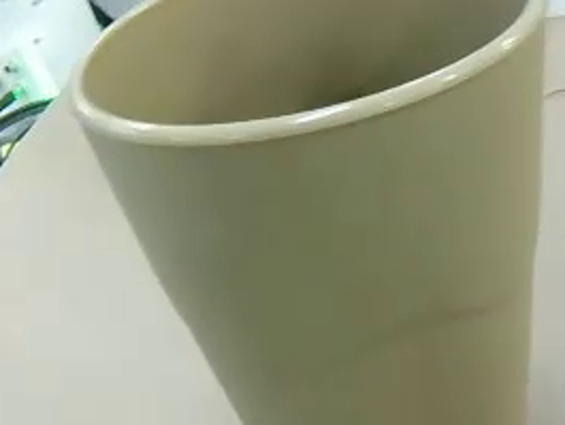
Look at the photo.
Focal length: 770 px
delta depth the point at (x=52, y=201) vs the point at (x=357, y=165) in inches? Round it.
Estimated 13 inches.
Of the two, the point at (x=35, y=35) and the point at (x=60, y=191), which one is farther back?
the point at (x=35, y=35)
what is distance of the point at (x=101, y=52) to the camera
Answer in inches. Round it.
6 inches.
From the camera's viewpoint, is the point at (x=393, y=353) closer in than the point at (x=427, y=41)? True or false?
true
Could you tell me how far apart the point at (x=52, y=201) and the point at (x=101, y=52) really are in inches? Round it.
The distance is about 12 inches.
